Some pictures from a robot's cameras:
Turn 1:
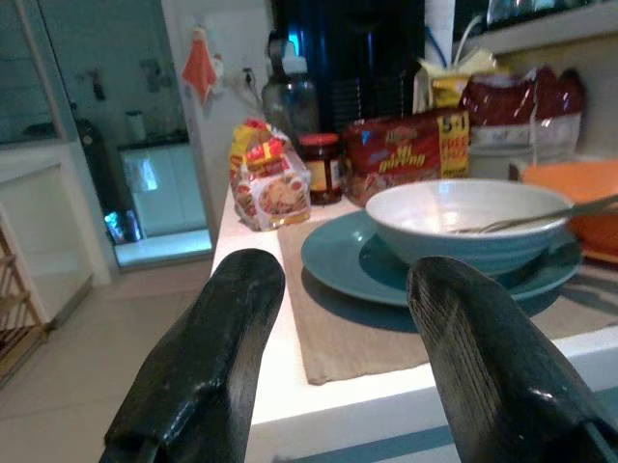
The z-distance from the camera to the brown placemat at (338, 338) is 284 millimeters.
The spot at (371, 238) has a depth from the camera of 420 millimeters.
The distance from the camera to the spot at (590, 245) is 332 millimeters.
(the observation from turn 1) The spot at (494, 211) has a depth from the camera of 367 millimeters.
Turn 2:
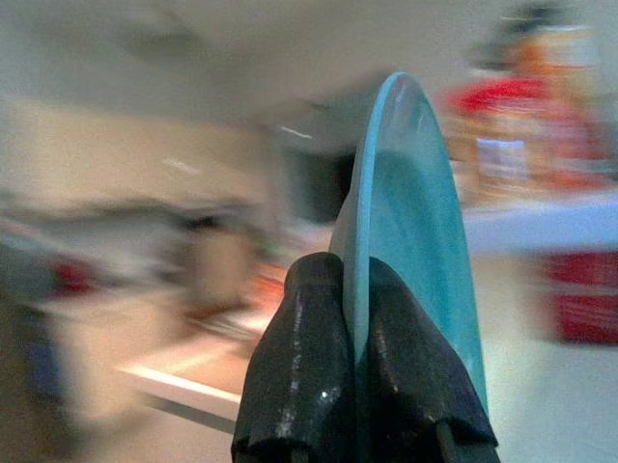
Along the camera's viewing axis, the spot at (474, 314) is 224 millimeters out.
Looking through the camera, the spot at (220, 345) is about 865 millimeters away.
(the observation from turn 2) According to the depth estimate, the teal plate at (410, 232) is 197 millimeters from the camera.
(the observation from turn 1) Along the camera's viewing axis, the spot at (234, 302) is 75 millimeters out.
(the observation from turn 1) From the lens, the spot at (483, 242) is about 256 millimeters away.
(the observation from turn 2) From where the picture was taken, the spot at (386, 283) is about 72 millimeters away.
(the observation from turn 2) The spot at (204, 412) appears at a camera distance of 620 millimeters.
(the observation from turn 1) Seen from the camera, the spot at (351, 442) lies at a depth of 231 millimeters.
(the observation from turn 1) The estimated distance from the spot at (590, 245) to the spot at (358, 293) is 213 millimeters.
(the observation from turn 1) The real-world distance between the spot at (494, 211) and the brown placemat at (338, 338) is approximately 199 millimeters.
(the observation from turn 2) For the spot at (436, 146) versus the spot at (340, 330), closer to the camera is the spot at (340, 330).
